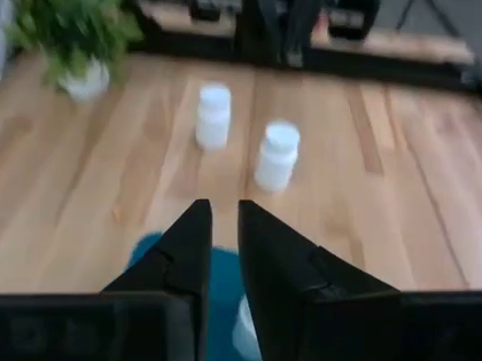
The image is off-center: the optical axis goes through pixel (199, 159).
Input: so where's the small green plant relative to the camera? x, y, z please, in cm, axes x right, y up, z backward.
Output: (-14.4, 15.6, -43.8)
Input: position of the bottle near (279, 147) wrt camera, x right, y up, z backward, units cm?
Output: (8.4, 1.0, -37.7)
